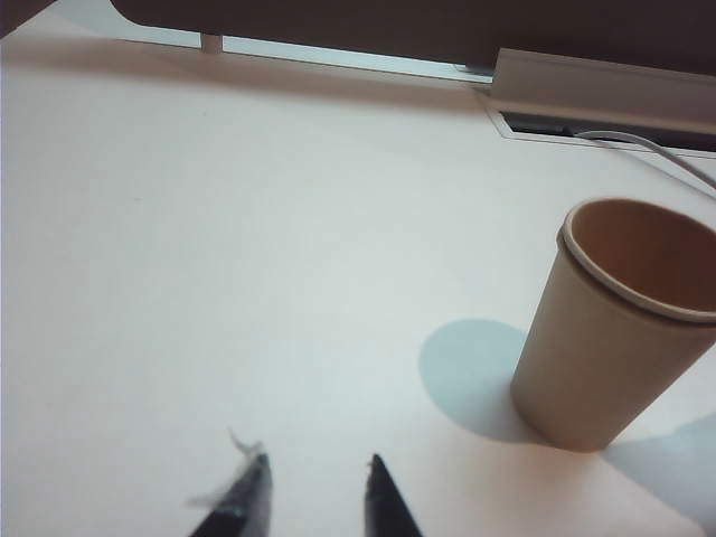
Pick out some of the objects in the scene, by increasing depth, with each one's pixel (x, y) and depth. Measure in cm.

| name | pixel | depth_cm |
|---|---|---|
| brown paper cup | [628, 303] | 17.5 |
| white cable | [658, 149] | 50.3 |
| dark desk divider panel | [680, 36] | 60.2 |

